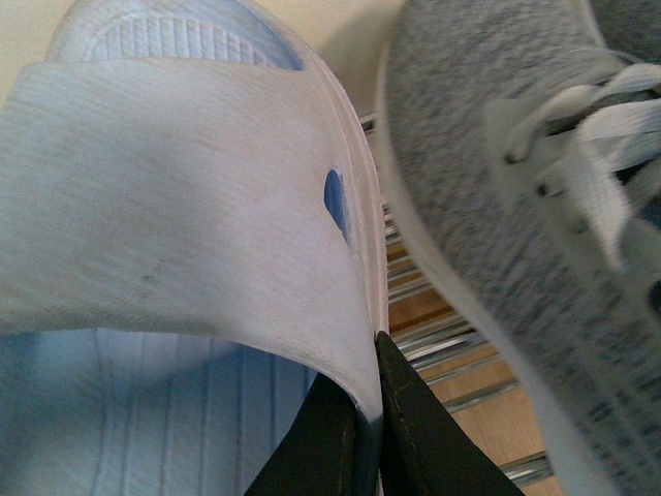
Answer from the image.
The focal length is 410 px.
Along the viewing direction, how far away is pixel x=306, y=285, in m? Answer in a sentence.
In camera coordinates, pixel x=306, y=285 has a depth of 0.068 m.

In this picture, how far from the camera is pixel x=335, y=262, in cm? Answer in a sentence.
From the lens, pixel x=335, y=262 is about 7.4 cm away.

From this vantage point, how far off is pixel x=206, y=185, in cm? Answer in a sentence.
Pixel x=206, y=185 is at a depth of 6.5 cm.

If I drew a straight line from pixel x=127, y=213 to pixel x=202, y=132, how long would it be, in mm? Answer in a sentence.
The actual distance between pixel x=127, y=213 and pixel x=202, y=132 is close to 19 mm.

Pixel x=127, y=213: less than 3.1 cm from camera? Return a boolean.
False

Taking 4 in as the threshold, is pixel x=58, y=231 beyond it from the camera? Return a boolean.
False

